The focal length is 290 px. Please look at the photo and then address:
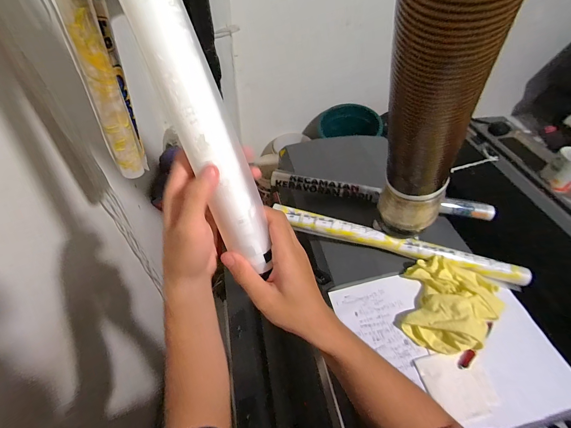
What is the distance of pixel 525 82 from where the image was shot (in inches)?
62.38

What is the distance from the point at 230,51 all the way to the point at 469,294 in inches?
42.48

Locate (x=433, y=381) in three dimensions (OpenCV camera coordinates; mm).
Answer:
(262, 298, 510)

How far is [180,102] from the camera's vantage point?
24.3 cm

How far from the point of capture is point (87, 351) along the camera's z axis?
30.33 inches

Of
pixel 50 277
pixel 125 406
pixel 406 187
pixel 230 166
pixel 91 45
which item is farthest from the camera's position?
pixel 125 406

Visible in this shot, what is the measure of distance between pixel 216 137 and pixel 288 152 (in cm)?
71.7

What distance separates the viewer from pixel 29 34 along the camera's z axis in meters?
0.531

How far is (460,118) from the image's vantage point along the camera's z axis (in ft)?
1.311

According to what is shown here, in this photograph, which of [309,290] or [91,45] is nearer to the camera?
[309,290]

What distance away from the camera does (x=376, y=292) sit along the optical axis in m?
0.629

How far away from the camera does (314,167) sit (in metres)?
0.945

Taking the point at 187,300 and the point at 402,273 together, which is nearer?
the point at 187,300

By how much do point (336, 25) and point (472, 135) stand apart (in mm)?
722

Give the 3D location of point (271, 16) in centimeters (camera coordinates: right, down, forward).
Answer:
(-5.9, -86.0, 124.6)

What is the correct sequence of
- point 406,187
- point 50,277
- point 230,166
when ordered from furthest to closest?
1. point 50,277
2. point 406,187
3. point 230,166

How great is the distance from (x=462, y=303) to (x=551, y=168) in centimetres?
55.8

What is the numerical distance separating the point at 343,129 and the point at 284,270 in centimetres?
130.4

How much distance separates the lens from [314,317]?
0.298 meters

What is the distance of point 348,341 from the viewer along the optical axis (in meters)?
0.317

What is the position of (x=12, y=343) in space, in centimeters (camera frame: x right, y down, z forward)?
(-53.7, 25.6, 56.5)

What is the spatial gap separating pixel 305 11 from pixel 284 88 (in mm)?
332

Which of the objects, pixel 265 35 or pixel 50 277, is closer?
pixel 50 277
